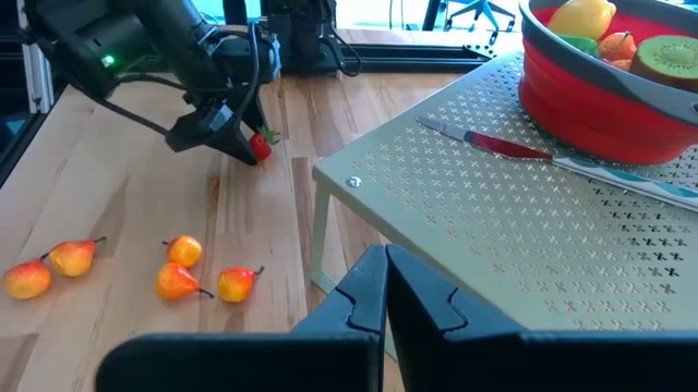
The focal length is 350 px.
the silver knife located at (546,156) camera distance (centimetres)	27.7
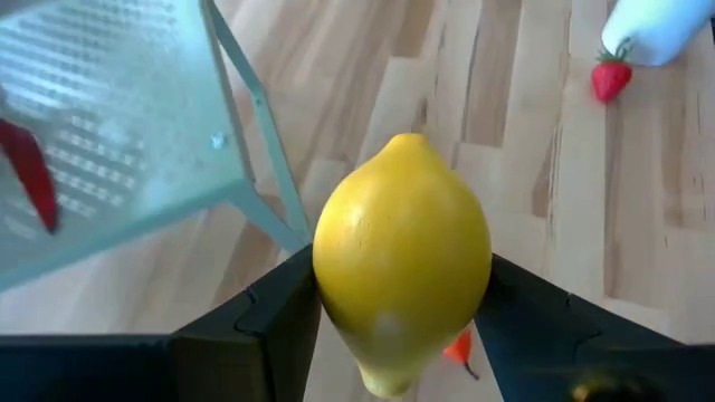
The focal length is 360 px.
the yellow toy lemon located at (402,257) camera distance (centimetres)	7.6
